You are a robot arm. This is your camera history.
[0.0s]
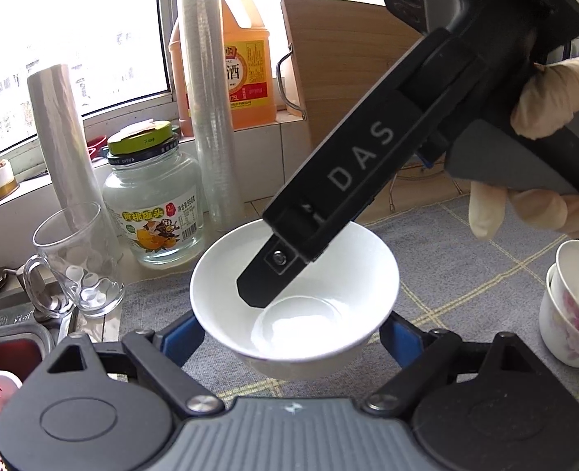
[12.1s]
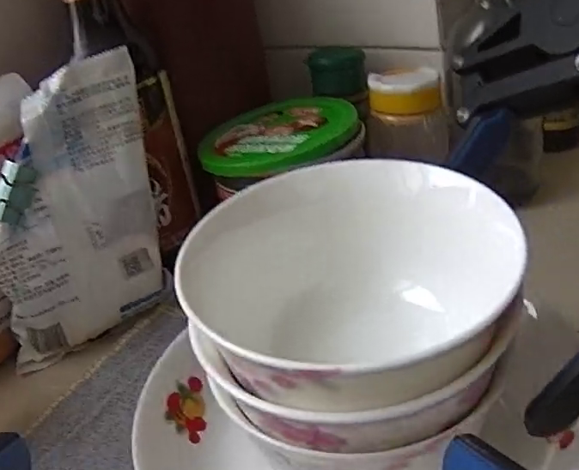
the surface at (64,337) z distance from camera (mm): 345
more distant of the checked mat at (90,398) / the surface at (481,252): checked mat at (90,398)
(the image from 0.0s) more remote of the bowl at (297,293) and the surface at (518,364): bowl at (297,293)
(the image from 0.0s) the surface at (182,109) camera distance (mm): 391
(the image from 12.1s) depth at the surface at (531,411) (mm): 184
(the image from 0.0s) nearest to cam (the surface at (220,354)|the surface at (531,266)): surface at (220,354)
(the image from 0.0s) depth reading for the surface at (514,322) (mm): 214
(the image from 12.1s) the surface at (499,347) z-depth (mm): 169
